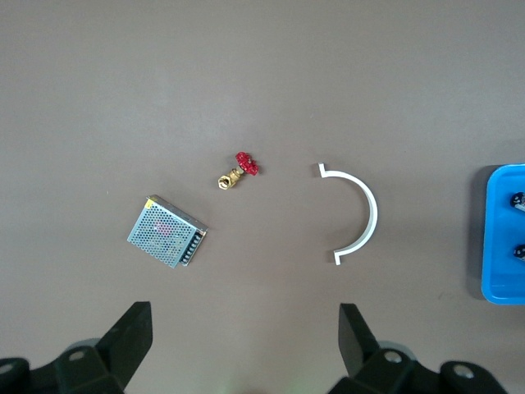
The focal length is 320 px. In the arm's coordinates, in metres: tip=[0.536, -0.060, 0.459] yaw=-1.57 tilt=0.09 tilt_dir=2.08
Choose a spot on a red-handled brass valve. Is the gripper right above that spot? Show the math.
Red-handled brass valve: pixel (247, 164)
Spot straight below the gripper: (278, 200)
Error right in the picture ≈ -0.054 m
Error up in the picture ≈ 0.073 m
Picture right, in the arm's axes = (cos(yaw), sin(yaw)) = (cos(-1.57), sin(-1.57)) = (0.001, -1.000)
Picture up, in the arm's axes = (-sin(yaw), cos(yaw)) = (1.000, 0.001)
Move = error right × picture right + error up × picture up = -0.054 × (0.001, -1.000) + 0.073 × (1.000, 0.001) = (0.073, 0.054) m
New position = tip + move = (0.536, -0.060) + (0.073, 0.054) = (0.609, -0.006) m
Length of the move = √(0.073² + 0.054²) = 0.091 m
Lined up (within 0.02 m)? 0.091 ≥ 0.02, so no
